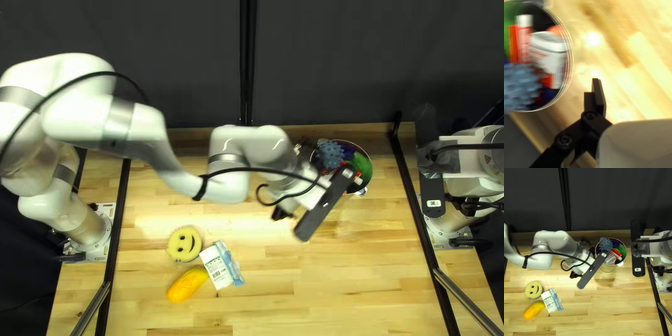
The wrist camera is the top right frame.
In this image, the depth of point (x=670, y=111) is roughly 39.3 centimetres.
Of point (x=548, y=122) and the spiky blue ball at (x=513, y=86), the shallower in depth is the spiky blue ball at (x=513, y=86).
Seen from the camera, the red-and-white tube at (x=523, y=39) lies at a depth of 27.5 centimetres.
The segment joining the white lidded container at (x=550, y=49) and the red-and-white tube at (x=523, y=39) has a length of 5.9 centimetres.
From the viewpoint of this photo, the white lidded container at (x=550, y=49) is 25.4 centimetres away.
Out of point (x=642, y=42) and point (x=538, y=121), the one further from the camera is point (x=538, y=121).
